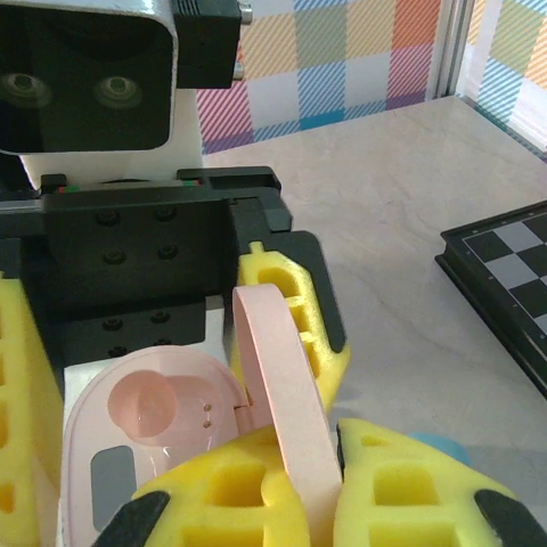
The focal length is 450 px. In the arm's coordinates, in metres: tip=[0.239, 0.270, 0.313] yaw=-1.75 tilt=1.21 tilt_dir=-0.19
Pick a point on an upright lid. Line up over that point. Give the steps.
Upright lid: at (285, 386)
Where the gripper would land: (320, 443)
Error right in the image ≈ -0.007 m
Error up in the image ≈ -0.002 m
Image right, in the arm's axes = (cos(yaw), sin(yaw)) = (cos(-1.75), sin(-1.75)) = (-0.178, -0.984)
Image up, in the arm's axes = (-sin(yaw), cos(yaw)) = (0.984, -0.178)
Move = error right · image right + error up · image up = -0.007 · (-0.178, -0.984) + (-0.002) · (0.984, -0.178) = (-0.001, 0.007) m
Target = tip + move = (0.239, 0.270) + (-0.001, 0.007) = (0.238, 0.277) m
Distance to move = √((-0.001)² + 0.007²) = 0.007 m
Lined up already (within 0.02 m)? 0.007 < 0.02, so yes
